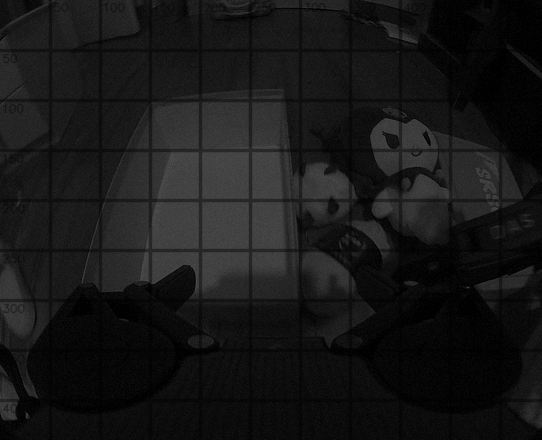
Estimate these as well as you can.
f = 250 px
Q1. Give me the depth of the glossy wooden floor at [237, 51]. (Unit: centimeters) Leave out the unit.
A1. 63.9

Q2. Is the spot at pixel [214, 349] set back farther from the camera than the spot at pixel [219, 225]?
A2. No

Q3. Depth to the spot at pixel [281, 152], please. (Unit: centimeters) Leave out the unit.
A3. 40.2

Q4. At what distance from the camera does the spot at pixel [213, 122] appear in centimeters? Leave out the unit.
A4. 35.7

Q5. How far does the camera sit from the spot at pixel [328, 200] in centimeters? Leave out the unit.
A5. 27.4

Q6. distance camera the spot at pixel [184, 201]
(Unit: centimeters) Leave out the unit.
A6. 36.1

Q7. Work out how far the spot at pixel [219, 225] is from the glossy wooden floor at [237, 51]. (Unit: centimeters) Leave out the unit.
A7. 58.3

